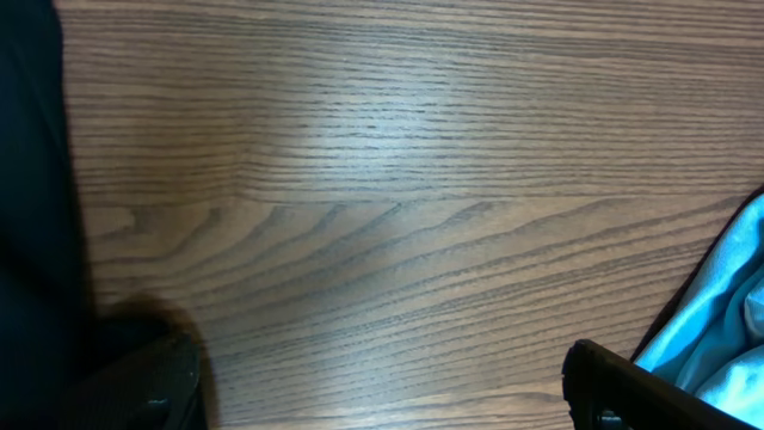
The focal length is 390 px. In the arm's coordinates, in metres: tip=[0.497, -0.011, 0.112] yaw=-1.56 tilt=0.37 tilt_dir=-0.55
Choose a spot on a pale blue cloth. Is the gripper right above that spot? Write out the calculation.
Pale blue cloth: pixel (704, 354)
Spot straight below the gripper: (337, 248)
Error right in the picture ≈ 0.252 m
Error up in the picture ≈ -0.082 m
Picture right, in the arm's axes = (cos(yaw), sin(yaw)) = (cos(-1.56), sin(-1.56)) = (0.011, -1.000)
Picture up, in the arm's axes = (-sin(yaw), cos(yaw)) = (1.000, 0.011)
Move = error right × picture right + error up × picture up = 0.252 × (0.011, -1.000) + (-0.082) × (1.000, 0.011) = (-0.079, -0.253) m
Target = tip + move = (0.497, -0.011) + (-0.079, -0.253) = (0.418, -0.264) m
Length of the move = √((-0.079)² + (-0.253)²) = 0.265 m
Lined up (within 0.02 m)? 0.265 ≥ 0.02, so no
